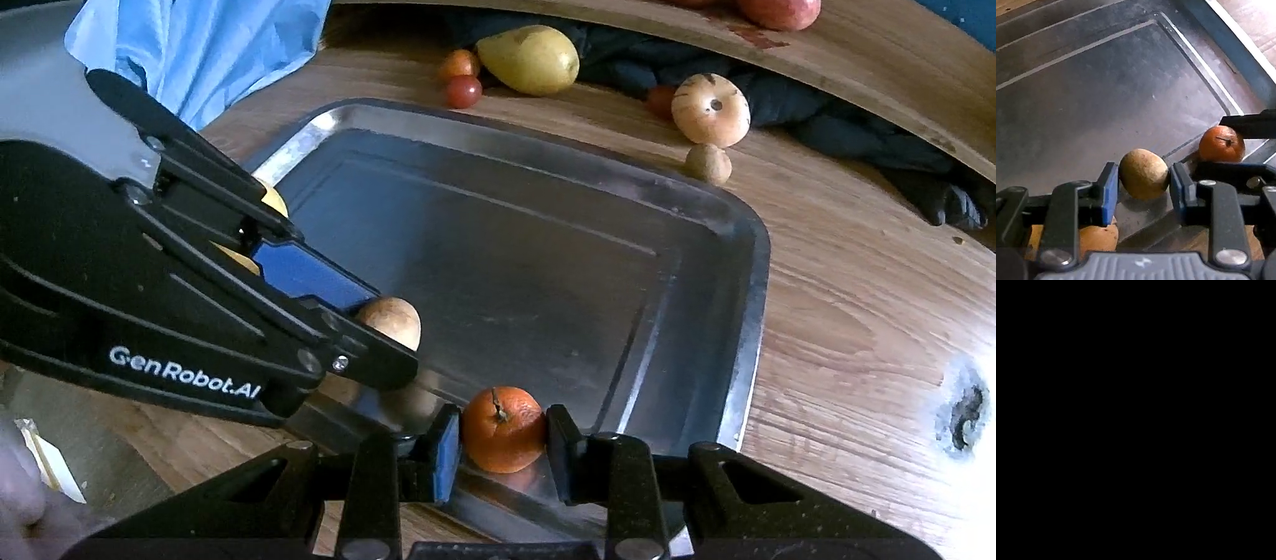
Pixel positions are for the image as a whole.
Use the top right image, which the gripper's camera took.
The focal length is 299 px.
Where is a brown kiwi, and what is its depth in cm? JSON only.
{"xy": [1144, 173], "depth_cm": 14.8}
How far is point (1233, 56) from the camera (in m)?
0.24
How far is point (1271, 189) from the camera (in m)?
0.09
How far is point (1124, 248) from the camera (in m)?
0.16
